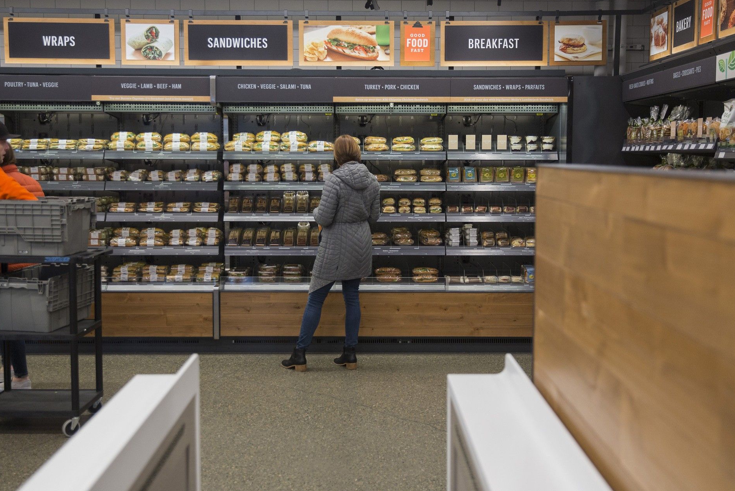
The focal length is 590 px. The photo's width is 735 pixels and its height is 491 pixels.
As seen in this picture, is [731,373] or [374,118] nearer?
[731,373]

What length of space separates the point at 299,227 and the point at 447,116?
1.79 meters

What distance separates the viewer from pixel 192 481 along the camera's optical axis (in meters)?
1.75

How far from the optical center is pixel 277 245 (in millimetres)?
5373

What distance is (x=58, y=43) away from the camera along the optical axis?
5099 millimetres

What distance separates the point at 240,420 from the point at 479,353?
2.37m

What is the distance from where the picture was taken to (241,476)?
9.76ft

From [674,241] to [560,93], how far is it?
4.71 meters

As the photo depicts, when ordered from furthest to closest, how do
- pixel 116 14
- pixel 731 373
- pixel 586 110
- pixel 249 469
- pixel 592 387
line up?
pixel 116 14 → pixel 586 110 → pixel 249 469 → pixel 592 387 → pixel 731 373

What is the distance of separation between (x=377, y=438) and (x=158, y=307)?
2.61 metres

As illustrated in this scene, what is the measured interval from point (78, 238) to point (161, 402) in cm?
262

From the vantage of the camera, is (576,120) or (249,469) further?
(576,120)

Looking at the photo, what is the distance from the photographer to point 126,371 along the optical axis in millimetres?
4684

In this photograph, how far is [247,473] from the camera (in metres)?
3.00

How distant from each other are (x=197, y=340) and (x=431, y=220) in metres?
2.33

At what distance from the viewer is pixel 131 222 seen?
584cm

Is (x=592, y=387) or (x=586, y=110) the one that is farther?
(x=586, y=110)

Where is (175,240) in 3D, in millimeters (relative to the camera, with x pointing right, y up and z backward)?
(-1763, 44, -5433)

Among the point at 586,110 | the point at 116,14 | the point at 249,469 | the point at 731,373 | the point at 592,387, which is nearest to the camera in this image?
the point at 731,373

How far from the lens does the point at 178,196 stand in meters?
5.83

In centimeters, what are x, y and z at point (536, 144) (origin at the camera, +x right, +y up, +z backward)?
(155, 93, -543)

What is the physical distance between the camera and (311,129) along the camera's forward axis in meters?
5.76

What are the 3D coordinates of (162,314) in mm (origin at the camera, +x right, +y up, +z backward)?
(-1785, -599, -5147)
